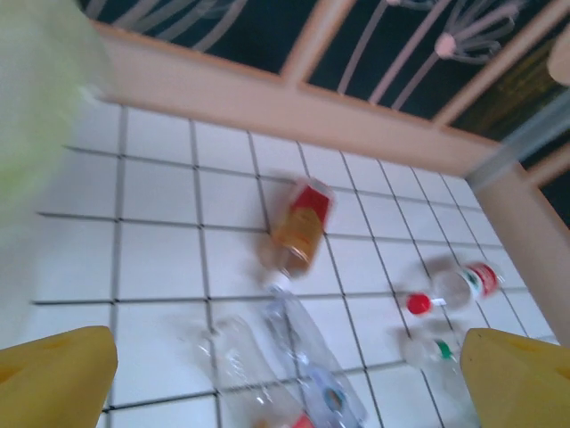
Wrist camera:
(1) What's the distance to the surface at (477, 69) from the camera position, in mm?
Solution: Seen from the camera, the surface at (477, 69) lies at a depth of 616 millimeters.
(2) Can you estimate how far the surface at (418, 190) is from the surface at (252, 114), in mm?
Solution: distance from the surface at (252, 114) to the surface at (418, 190) is roughly 398 millimeters
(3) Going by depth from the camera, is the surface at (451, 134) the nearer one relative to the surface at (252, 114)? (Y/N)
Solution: N.
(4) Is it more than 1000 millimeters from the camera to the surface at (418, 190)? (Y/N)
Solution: N.
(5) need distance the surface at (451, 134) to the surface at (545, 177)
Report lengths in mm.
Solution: The estimated distance from the surface at (545, 177) to the surface at (451, 134) is 247 millimeters.
